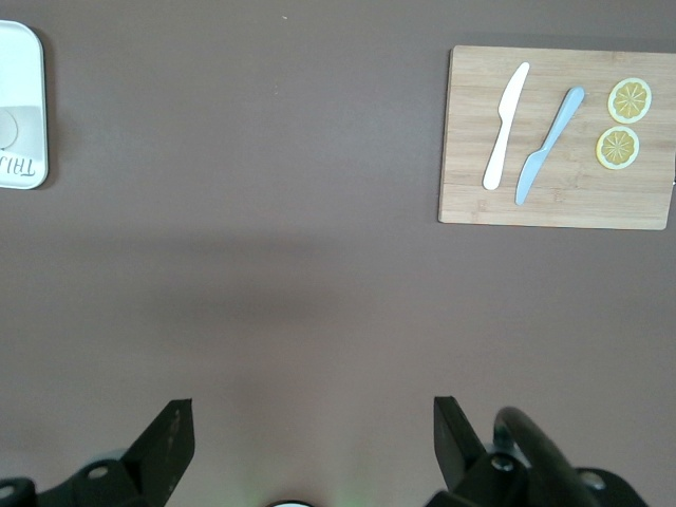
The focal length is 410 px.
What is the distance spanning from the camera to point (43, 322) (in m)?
0.624

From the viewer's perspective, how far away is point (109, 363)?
2.091ft

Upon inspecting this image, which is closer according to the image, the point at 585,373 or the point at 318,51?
the point at 318,51

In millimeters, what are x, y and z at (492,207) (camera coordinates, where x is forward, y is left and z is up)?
(585, -219, 68)

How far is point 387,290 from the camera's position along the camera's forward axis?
61.9 cm

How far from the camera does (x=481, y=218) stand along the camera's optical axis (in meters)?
0.587

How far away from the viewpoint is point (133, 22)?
1.799 feet

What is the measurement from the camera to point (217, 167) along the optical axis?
1.917ft

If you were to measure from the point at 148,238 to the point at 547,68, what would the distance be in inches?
24.22

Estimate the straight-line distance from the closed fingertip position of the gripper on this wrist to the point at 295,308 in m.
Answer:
0.463

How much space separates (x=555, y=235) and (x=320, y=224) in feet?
1.143

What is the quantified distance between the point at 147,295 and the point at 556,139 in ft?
2.094

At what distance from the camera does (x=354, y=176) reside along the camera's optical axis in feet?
1.929

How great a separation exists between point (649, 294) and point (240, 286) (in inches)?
24.62

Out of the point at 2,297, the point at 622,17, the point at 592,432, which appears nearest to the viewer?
the point at 622,17

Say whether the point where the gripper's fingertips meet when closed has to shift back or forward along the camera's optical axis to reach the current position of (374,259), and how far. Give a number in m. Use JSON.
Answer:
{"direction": "forward", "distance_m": 0.446}

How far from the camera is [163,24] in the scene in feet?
1.803

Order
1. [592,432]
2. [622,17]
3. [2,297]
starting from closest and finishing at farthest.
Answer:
1. [622,17]
2. [2,297]
3. [592,432]

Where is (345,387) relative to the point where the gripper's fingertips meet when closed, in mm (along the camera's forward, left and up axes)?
(483, -20, -149)

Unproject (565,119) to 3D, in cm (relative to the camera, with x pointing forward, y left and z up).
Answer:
(56.5, -31.4, 18.9)

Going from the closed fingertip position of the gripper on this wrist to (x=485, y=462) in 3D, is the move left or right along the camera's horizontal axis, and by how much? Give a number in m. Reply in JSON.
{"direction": "right", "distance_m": 0.048}

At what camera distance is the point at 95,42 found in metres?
0.552

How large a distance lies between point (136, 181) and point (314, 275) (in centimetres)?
29.0

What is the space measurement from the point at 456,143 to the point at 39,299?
0.662m

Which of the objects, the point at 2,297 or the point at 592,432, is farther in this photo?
the point at 592,432

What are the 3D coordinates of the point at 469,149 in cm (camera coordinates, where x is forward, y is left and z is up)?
(57.0, -18.1, 14.8)
